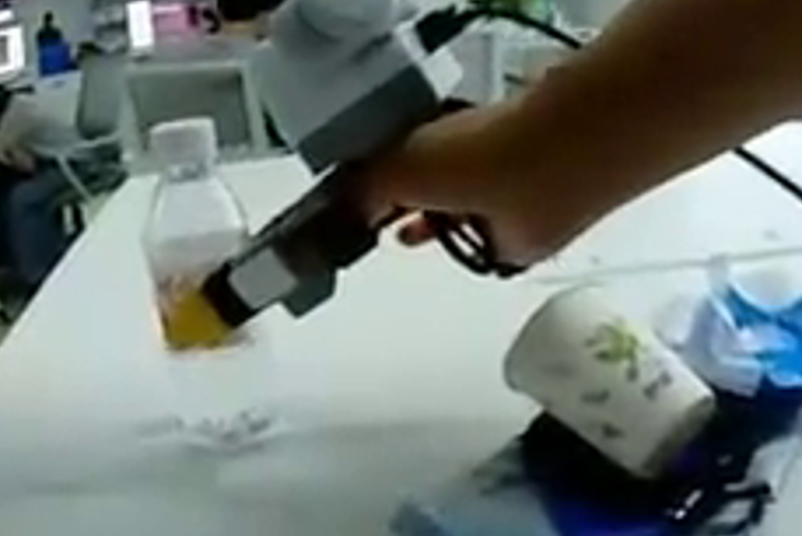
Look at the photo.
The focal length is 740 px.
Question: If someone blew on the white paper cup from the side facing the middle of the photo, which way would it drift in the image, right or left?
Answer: Right

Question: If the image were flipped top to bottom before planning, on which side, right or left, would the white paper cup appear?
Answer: Right

